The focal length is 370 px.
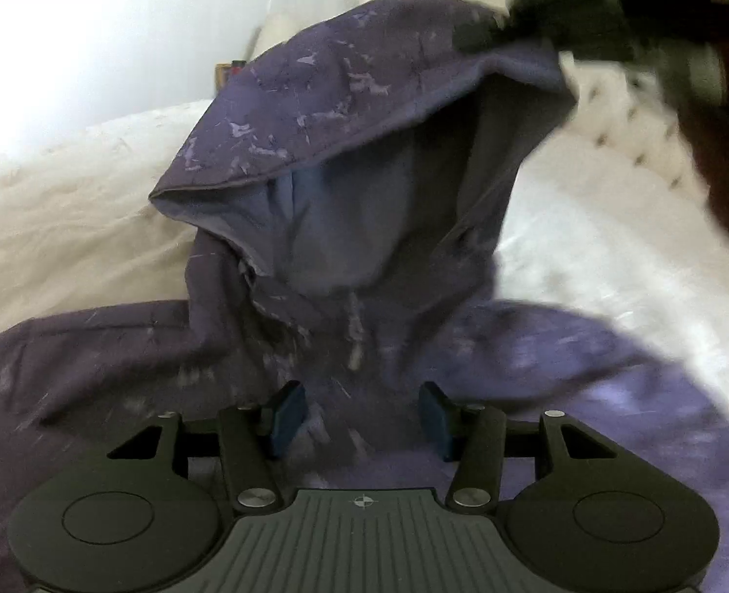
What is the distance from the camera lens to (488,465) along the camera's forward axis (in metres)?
0.070

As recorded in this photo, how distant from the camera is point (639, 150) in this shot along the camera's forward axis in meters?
0.861

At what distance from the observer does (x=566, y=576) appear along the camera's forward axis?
3.8 cm

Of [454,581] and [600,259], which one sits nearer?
[454,581]

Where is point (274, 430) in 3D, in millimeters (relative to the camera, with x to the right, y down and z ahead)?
(-24, 35, 90)

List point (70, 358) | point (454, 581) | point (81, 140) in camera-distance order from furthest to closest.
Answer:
point (81, 140) > point (70, 358) > point (454, 581)

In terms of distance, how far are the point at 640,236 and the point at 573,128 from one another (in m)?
0.668

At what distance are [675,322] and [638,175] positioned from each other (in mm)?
805

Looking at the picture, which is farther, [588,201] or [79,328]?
[588,201]

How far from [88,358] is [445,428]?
6.15 inches

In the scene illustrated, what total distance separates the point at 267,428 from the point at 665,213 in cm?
95.9

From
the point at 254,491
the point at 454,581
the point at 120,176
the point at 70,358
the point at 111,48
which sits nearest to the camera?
the point at 454,581

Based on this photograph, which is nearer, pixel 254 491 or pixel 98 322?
pixel 254 491

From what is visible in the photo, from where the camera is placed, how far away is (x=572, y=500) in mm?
53

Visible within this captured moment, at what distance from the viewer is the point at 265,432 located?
0.087 m

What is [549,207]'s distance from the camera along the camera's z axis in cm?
48.5

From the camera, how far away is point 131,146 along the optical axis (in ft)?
1.295

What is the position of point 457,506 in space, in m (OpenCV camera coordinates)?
(0.017, 0.039, 0.058)

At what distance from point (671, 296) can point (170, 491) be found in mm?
526

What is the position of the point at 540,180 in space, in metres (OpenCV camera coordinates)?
(0.330, -0.220, 0.605)

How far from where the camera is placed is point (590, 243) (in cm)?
41.2

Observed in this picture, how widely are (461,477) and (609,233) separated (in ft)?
1.802

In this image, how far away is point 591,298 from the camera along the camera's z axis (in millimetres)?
296
